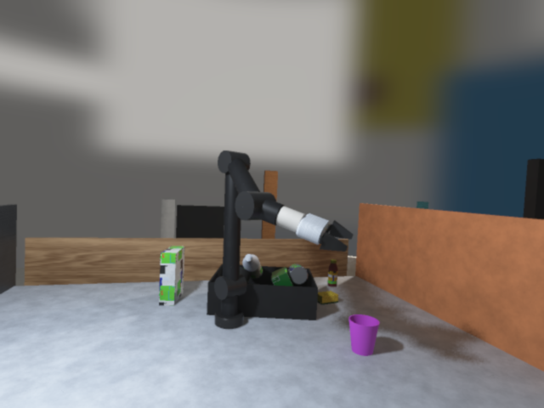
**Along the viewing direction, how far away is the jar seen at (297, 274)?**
127 centimeters

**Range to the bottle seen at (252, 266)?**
130 centimeters

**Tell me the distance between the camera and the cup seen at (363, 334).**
92 centimeters

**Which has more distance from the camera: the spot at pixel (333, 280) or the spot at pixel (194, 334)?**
the spot at pixel (333, 280)

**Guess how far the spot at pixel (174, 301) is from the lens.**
126 centimeters

